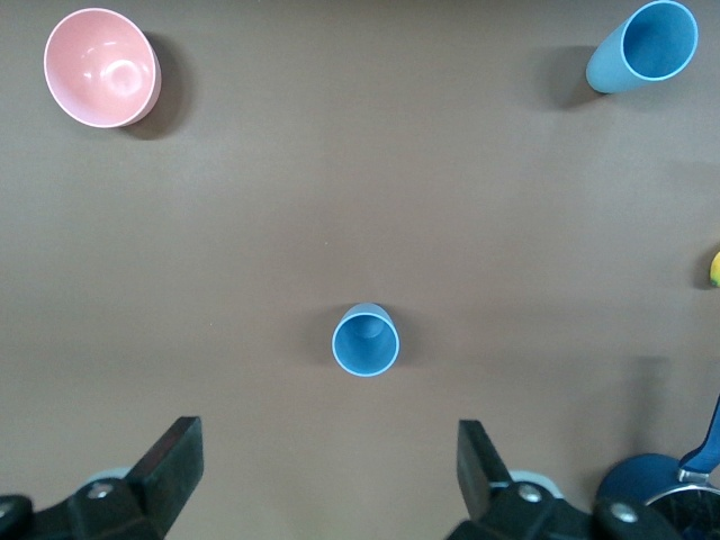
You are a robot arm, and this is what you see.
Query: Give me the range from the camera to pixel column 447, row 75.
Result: About 0.556 metres
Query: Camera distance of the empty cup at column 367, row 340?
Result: About 0.599 metres
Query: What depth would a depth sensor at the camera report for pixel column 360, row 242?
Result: About 0.594 metres
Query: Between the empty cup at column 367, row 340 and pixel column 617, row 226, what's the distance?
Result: About 0.370 metres
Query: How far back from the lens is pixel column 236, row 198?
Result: About 0.589 metres
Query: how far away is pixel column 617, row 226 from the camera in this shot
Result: About 0.580 metres
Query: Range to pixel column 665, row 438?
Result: About 0.627 metres
